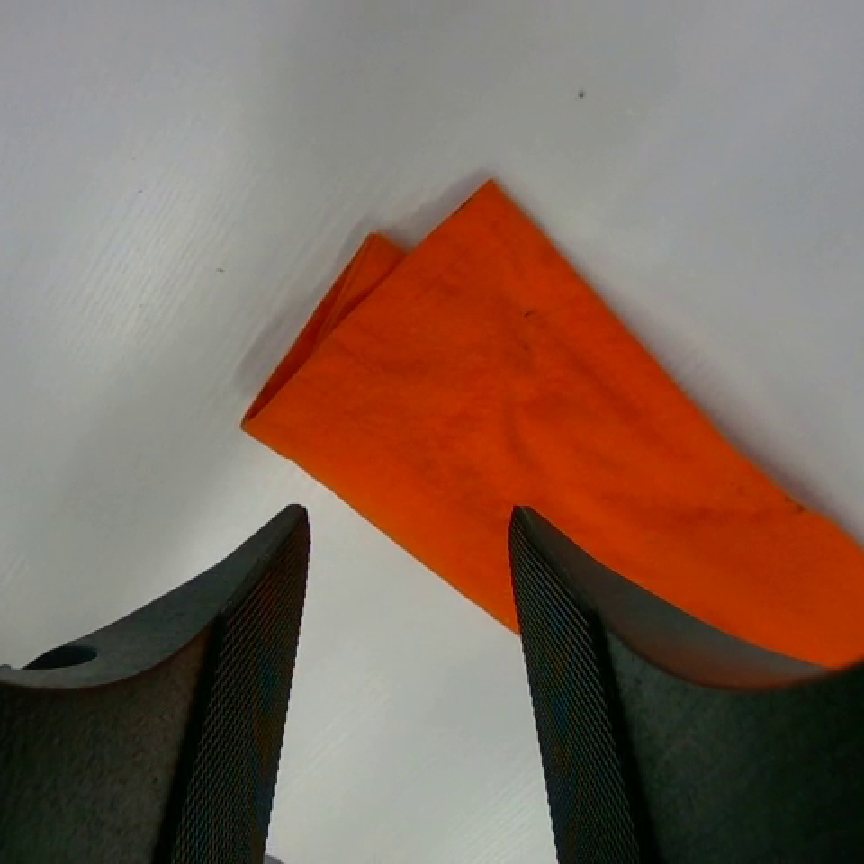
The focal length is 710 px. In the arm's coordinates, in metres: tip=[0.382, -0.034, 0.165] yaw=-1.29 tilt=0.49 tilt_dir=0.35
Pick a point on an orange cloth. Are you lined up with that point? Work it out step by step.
Orange cloth: pixel (459, 386)
Where the gripper would land: (422, 345)
Offset right in the image: about 0.015 m
Offset up in the image: about -0.017 m
Image right, in the arm's axes = (cos(yaw), sin(yaw)) = (cos(-1.29), sin(-1.29)) = (0.277, -0.961)
Image up, in the arm's axes = (-sin(yaw), cos(yaw)) = (0.961, 0.277)
Move = offset right * image right + offset up * image up = 0.015 * (0.277, -0.961) + (-0.017) * (0.961, 0.277) = (-0.012, -0.019) m
New position = tip + move = (0.382, -0.034) + (-0.012, -0.019) = (0.370, -0.053) m
Distance to move = sqrt((-0.012)^2 + (-0.019)^2) = 0.022 m
Lined up (within 0.02 m)? 0.022 >= 0.02, so no
